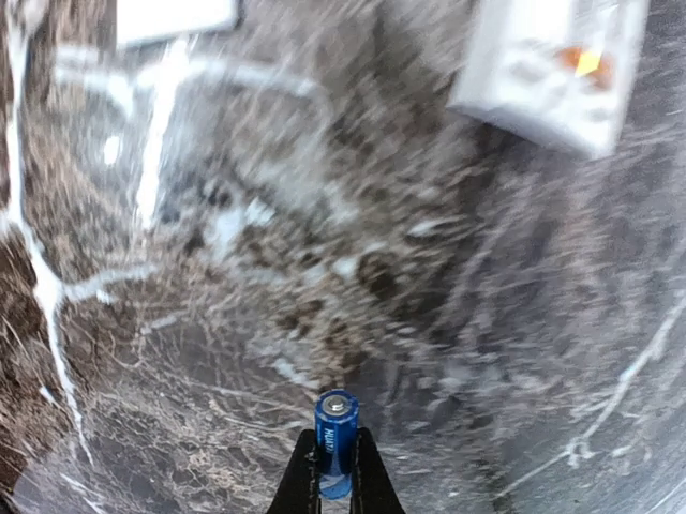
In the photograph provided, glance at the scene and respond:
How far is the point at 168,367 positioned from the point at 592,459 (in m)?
0.20

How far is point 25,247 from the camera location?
0.09 metres

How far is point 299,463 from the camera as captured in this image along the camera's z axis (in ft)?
0.24

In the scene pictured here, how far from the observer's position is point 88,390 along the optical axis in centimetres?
10.9

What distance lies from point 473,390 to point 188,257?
95mm

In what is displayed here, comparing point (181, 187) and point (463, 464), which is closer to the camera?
point (181, 187)

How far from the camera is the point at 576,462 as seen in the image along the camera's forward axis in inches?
5.29

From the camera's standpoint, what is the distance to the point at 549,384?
110mm

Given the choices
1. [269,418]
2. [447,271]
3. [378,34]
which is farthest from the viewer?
[269,418]

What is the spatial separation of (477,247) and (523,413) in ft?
0.24

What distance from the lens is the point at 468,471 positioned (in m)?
0.13

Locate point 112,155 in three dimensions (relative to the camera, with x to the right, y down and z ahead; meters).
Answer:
(-0.055, -0.025, 0.077)

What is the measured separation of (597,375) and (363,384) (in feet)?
0.30

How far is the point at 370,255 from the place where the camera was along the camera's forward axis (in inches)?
3.50

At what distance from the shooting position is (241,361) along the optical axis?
0.333ft

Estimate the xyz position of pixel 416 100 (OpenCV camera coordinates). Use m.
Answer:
(0.018, -0.035, 0.074)

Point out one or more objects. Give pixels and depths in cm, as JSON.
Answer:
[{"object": "small blue cylindrical battery", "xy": [336, 431], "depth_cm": 7.9}, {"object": "flat white strip", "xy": [177, 16], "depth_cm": 6.5}, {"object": "dark marble tabletop", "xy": [322, 268], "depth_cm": 9.0}, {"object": "white rectangular remote control", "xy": [552, 64], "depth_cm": 5.0}]

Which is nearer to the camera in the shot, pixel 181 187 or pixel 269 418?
pixel 181 187
